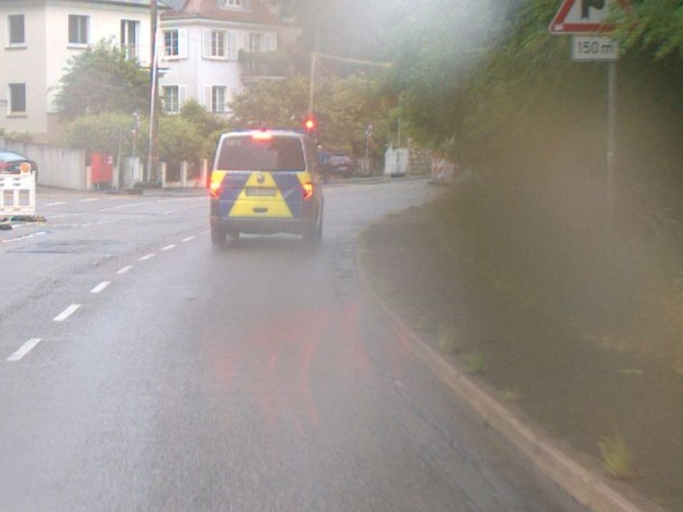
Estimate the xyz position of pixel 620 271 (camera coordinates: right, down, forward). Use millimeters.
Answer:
(2421, 119, 14049)

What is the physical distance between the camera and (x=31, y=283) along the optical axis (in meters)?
19.1

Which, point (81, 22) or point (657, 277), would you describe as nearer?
point (657, 277)

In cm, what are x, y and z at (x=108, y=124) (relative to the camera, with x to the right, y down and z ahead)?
(-855, -459, 5702)

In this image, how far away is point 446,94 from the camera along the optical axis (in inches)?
702

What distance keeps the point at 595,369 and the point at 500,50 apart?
23.6 feet

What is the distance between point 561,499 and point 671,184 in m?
10.4

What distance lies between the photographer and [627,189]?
17785mm

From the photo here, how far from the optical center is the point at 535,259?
17.0 metres

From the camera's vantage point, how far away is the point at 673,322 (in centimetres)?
1157

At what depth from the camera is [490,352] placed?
1173 centimetres

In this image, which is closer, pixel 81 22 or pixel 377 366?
pixel 377 366

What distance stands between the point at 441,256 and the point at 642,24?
881 centimetres

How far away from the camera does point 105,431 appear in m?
8.96

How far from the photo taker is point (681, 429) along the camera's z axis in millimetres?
8576

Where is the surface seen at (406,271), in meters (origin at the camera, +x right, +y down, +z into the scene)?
(0.81, 0.18, 19.94)

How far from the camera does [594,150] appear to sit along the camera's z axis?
17226 millimetres

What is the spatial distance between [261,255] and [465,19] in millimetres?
9045

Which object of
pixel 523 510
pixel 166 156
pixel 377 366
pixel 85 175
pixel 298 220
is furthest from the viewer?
pixel 166 156

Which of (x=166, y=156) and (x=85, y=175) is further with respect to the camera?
(x=166, y=156)

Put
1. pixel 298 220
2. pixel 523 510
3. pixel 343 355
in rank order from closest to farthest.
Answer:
pixel 523 510 → pixel 343 355 → pixel 298 220

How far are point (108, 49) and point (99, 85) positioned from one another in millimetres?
7702

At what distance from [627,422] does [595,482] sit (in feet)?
4.87
